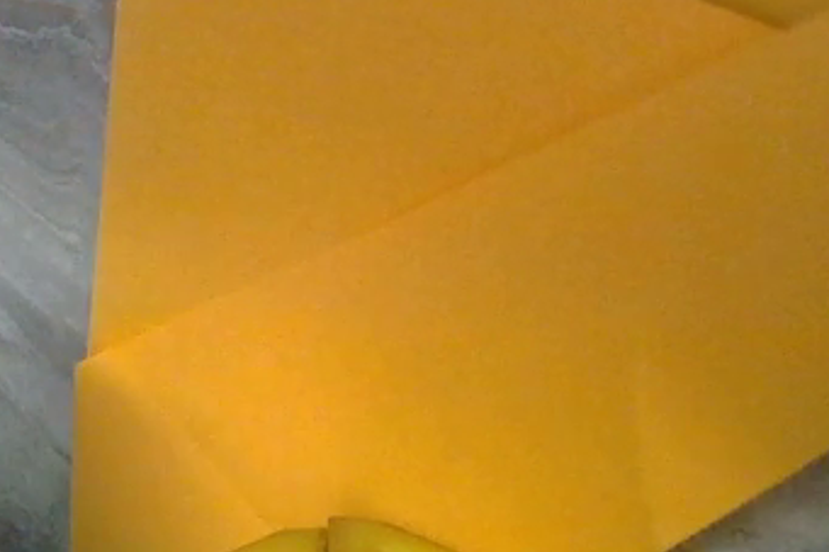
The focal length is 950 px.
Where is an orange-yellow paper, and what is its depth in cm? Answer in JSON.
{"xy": [572, 358], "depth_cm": 7.1}
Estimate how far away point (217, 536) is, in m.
0.103
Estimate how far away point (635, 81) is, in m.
0.066
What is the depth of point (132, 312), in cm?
11.5
